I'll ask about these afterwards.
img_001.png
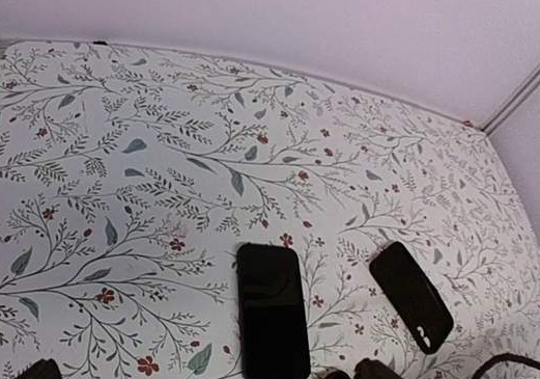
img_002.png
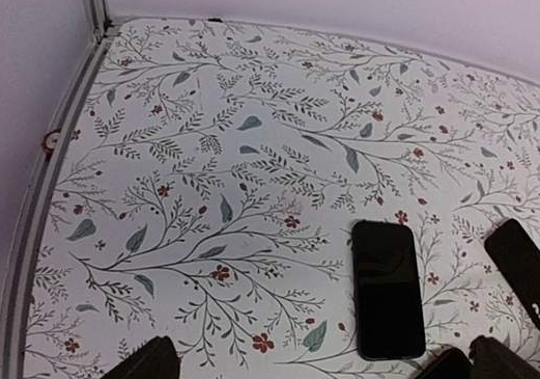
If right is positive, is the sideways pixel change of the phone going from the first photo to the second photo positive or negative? positive
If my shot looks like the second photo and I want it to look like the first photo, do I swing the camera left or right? right
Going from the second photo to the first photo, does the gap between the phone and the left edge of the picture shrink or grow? shrink
